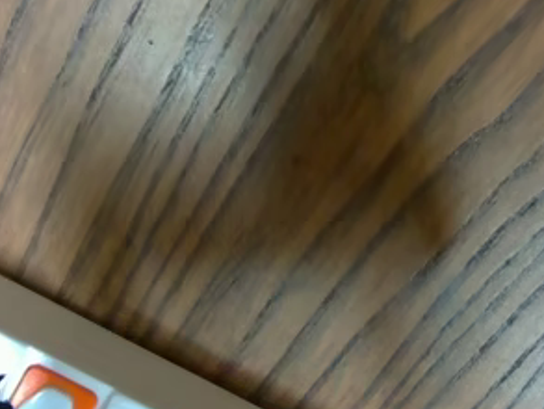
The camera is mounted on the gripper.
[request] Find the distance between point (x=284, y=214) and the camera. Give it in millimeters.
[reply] ~127 mm
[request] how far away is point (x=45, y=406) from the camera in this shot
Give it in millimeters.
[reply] ~121 mm
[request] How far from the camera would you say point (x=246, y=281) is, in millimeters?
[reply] ~133 mm
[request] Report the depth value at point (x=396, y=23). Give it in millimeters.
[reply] ~113 mm
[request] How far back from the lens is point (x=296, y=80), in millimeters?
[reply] ~118 mm
